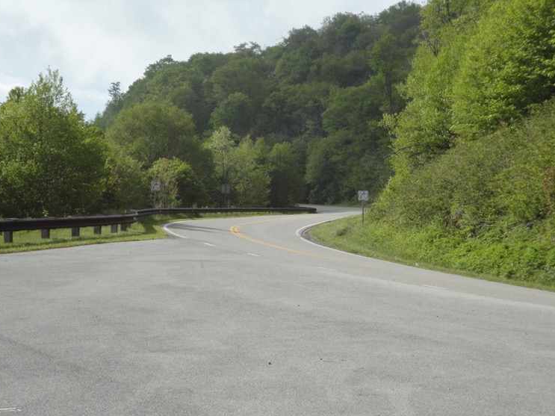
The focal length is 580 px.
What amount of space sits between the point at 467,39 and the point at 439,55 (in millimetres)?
1977

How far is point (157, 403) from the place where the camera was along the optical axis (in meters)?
4.54

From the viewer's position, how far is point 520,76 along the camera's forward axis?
2574 centimetres

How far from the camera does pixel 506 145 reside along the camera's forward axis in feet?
78.6

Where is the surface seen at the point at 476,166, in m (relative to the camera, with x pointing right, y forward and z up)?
(8.27, 23.97, 1.71)

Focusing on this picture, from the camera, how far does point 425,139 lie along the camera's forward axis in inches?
1361

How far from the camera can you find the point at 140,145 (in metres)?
76.7

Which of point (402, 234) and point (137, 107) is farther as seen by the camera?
point (137, 107)

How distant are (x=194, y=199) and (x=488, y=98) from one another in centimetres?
3988

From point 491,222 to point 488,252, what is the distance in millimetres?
2746

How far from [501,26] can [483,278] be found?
16.1 m

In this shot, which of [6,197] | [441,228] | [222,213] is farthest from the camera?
[222,213]

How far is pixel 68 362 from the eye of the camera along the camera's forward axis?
559cm

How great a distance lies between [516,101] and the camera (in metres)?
26.2

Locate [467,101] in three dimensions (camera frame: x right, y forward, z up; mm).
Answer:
(9719, 29406, 5448)

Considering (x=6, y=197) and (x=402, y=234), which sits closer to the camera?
(x=402, y=234)

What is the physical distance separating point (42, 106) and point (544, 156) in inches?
1449

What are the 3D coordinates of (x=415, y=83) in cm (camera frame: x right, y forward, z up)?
(913, 3815, 824)

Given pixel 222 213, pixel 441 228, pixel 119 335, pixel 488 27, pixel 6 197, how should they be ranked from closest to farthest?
pixel 119 335 → pixel 441 228 → pixel 488 27 → pixel 6 197 → pixel 222 213

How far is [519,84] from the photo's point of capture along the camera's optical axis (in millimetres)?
25755

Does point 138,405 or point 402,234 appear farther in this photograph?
point 402,234

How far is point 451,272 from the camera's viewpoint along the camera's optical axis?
17.3 m

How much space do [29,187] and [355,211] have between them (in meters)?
37.7
